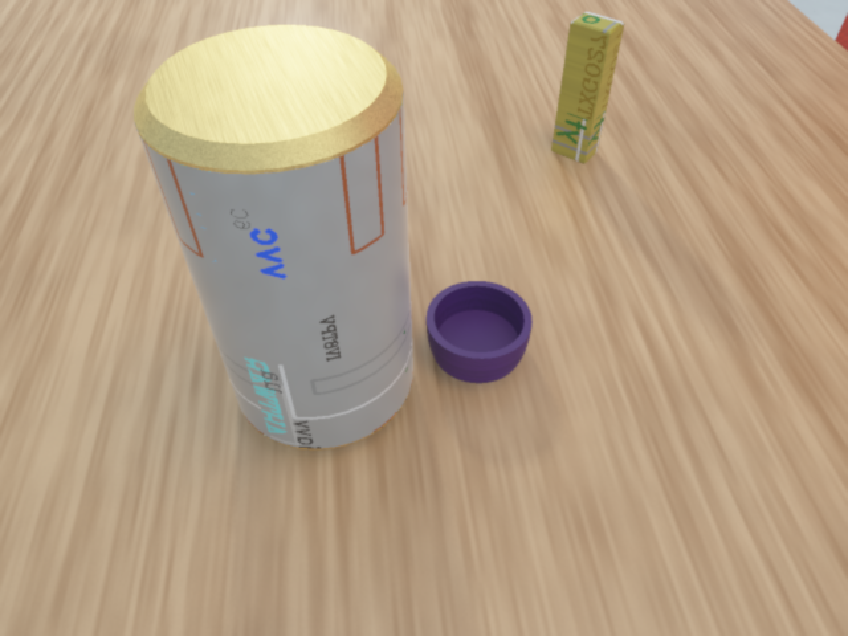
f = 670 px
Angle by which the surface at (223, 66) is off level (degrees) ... 0
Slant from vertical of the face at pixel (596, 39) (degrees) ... 0
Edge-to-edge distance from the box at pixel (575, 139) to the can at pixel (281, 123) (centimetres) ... 15.0
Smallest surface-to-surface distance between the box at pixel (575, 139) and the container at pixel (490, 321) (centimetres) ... 11.8
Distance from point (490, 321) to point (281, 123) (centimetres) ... 13.9
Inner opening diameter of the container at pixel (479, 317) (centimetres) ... 3.4
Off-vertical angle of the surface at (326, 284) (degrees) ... 0
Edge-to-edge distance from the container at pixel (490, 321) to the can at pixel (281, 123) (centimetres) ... 0.7
